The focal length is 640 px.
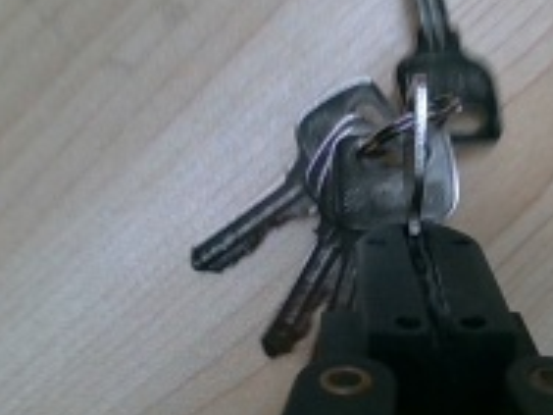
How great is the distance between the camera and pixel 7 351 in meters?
0.14

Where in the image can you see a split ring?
[419,133]

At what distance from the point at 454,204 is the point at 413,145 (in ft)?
0.08

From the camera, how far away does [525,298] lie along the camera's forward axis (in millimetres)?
129

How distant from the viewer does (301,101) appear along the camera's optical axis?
135 millimetres

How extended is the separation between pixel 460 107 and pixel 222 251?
5.8 centimetres

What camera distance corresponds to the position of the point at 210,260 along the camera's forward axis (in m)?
0.14

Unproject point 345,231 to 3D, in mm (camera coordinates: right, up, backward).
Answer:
(14, -5, -123)

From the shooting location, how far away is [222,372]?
0.439 feet

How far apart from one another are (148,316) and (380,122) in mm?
62

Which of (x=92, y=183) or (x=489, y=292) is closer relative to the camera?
(x=489, y=292)

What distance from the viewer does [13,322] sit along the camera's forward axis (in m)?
0.14

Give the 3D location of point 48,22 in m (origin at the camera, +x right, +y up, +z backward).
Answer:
(-0.047, 0.038, -0.141)

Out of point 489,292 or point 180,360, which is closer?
point 489,292

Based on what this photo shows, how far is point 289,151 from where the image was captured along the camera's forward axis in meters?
0.14

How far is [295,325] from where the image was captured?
13.2 cm

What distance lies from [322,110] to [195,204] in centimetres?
3.3
